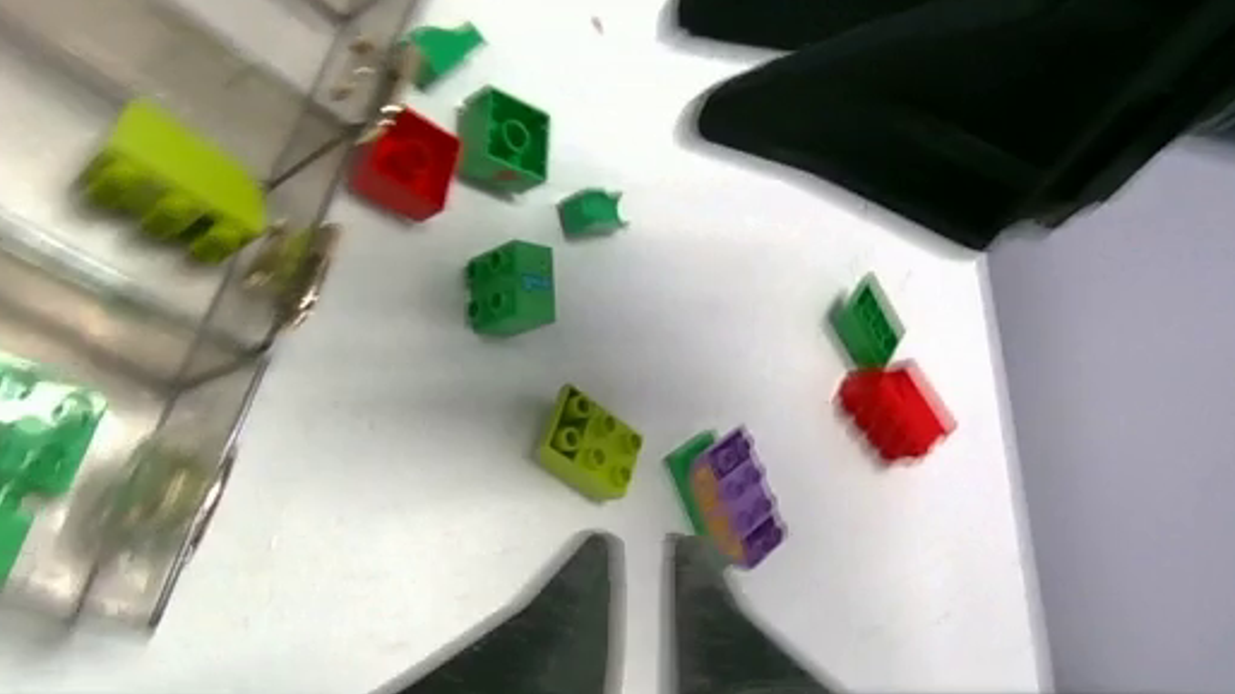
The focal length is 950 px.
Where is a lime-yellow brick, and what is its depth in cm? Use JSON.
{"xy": [587, 440], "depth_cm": 40.3}
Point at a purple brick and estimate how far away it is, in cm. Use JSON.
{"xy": [738, 493], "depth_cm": 45.3}
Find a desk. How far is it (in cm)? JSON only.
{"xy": [839, 656], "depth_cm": 54.7}
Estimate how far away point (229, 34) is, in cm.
32.8
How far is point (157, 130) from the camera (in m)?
0.276
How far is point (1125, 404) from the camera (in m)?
0.729
